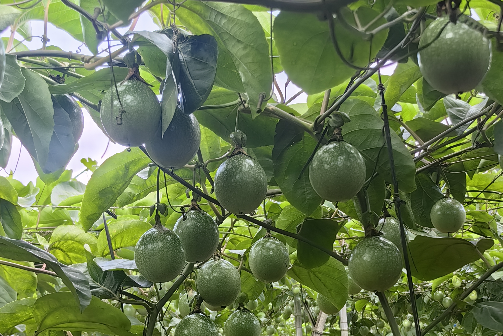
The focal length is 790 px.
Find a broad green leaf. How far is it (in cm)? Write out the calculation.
Position in the image: (320, 48)
Edges: (279, 52), (383, 43)
Span in the image = √((383 - 279)² + (52 - 43)²) = 104 px
Physical span ≈ 10.2 cm
Depth = focal length × physical span / span in the image = 790 × 10.2 / 104 = 77.5 cm
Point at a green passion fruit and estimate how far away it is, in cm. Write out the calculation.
Position in the image: (453, 55)
Edges: (432, 21), (473, 88)
Span in the image = √((473 - 432)² + (88 - 21)²) = 79 px
Physical span ≈ 7.0 cm
Depth = focal length × physical span / span in the image = 790 × 7.0 / 79 = 70.0 cm
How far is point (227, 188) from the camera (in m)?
0.89
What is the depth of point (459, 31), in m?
0.70
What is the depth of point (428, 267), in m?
1.12
